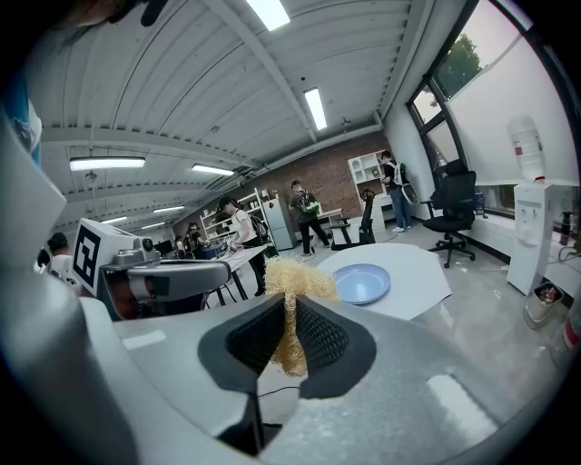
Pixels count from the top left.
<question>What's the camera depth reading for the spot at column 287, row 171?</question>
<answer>12.6 ft</answer>
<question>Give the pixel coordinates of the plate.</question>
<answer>column 362, row 282</answer>
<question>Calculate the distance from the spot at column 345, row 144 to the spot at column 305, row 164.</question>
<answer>4.0 ft</answer>
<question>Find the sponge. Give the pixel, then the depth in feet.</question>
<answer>column 290, row 284, 0.4 ft</answer>
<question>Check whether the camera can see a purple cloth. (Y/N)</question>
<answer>N</answer>
